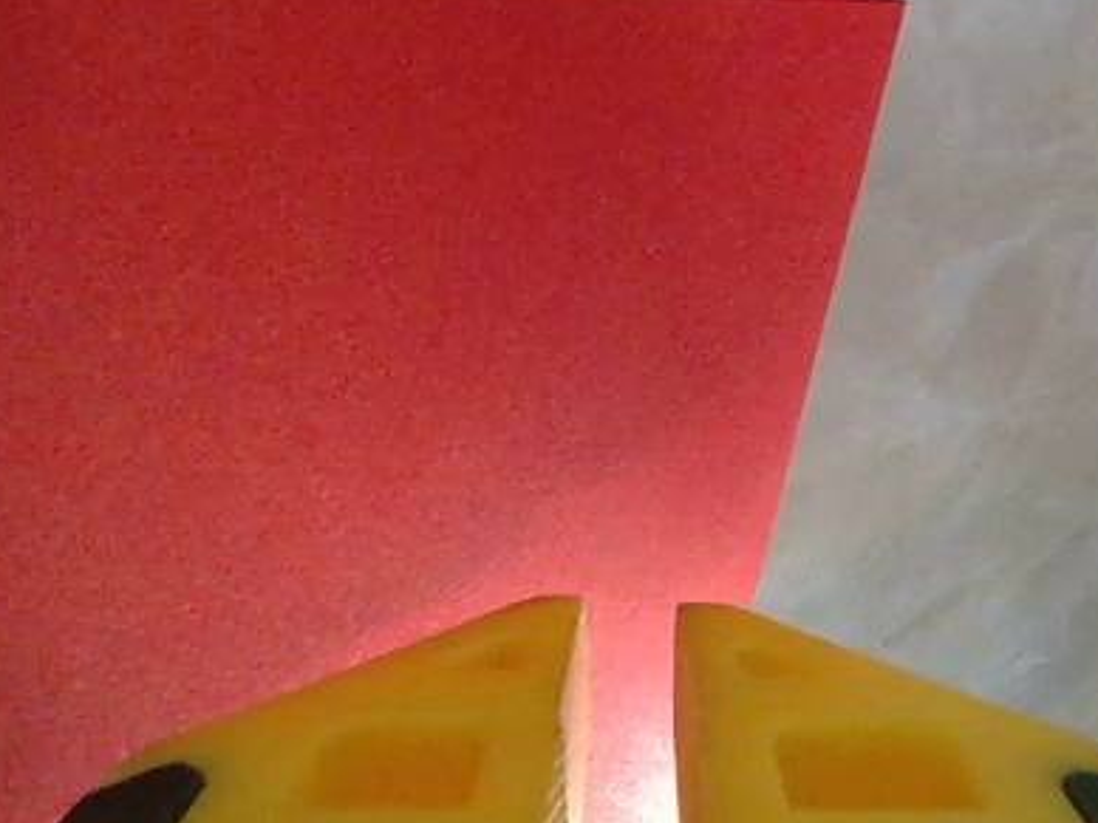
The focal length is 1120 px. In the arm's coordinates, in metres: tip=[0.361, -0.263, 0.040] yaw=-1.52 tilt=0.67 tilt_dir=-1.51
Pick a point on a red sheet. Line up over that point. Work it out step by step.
Red sheet: at (236, 318)
Where the gripper would land: (501, 529)
Error right in the image ≈ -0.021 m
Error up in the image ≈ 0.030 m
Image right, in the arm's axes = (cos(yaw), sin(yaw)) = (cos(-1.52), sin(-1.52)) = (0.051, -0.999)
Image up, in the arm's axes = (-sin(yaw), cos(yaw)) = (0.999, 0.051)
Move = error right × image right + error up × image up = -0.021 × (0.051, -0.999) + 0.030 × (0.999, 0.051) = (0.029, 0.023) m
Target = tip + move = (0.361, -0.263) + (0.029, 0.023) = (0.390, -0.240) m
Distance to move = √(0.029² + 0.023²) = 0.037 m
Lined up before moving (within 0.02 m)? 0.037 ≥ 0.02, so no
